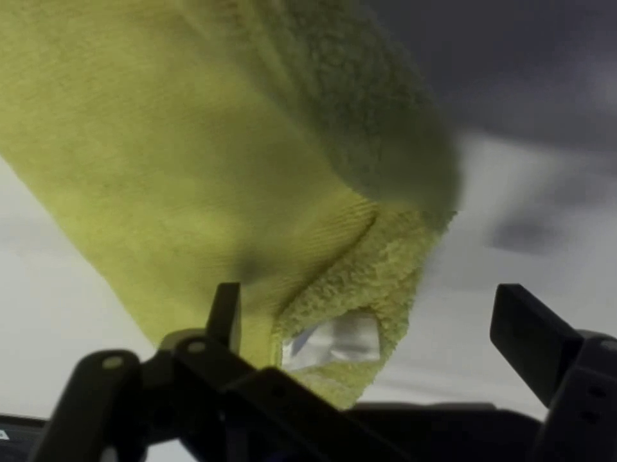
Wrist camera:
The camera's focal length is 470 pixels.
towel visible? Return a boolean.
true

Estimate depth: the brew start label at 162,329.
I can't find the brew start label in this picture.

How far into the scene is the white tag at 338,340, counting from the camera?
About 174 mm from the camera.

